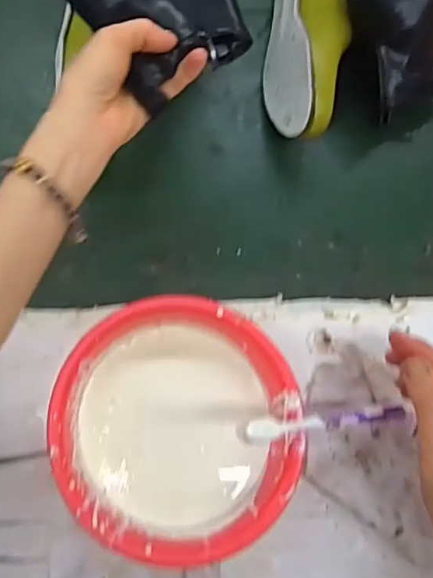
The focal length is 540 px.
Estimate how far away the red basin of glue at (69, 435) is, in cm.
44.2
